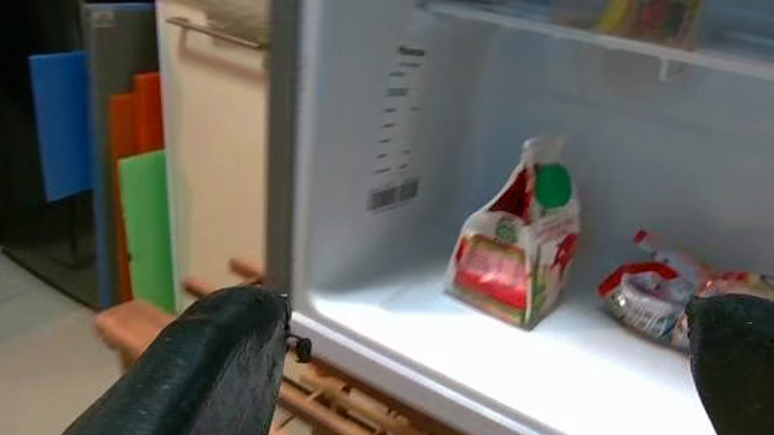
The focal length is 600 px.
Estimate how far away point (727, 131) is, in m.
0.406
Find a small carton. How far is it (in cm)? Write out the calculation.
Location: (516, 243)
Opposite edges: (493, 314), (552, 136)
Span in pixels = √((552 − 493)² + (314 − 136)²) = 188 px
True span ≈ 12.2 cm
Depth = focal length × true span ÷ span in pixels = 600 × 12.2 ÷ 188 = 38.9 cm
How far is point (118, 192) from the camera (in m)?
1.046
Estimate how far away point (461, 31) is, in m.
0.421
